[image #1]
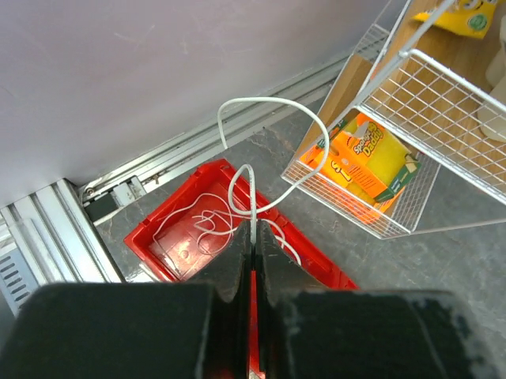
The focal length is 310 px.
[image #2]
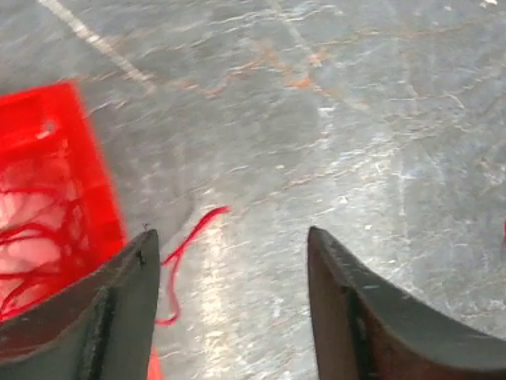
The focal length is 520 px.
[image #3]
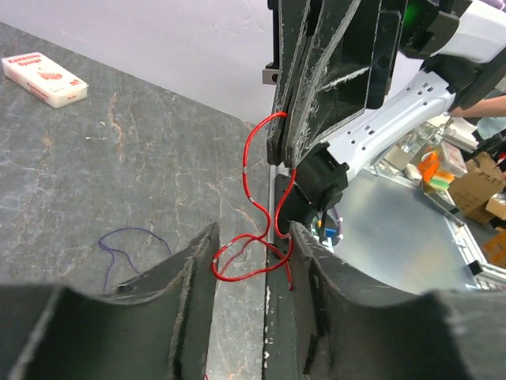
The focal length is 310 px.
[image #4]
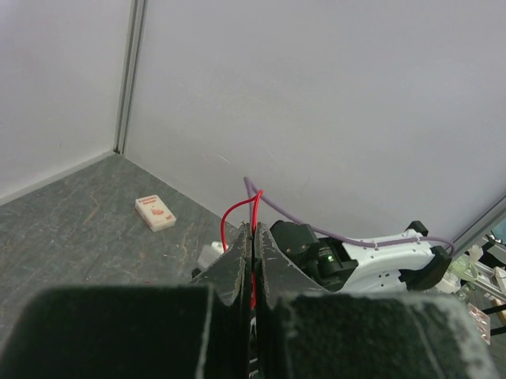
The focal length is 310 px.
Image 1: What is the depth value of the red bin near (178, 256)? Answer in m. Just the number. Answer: 0.442
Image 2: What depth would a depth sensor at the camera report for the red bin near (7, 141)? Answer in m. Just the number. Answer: 0.184
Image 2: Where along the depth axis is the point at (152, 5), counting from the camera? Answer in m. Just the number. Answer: 0.243
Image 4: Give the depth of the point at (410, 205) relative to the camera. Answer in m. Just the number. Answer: 0.781
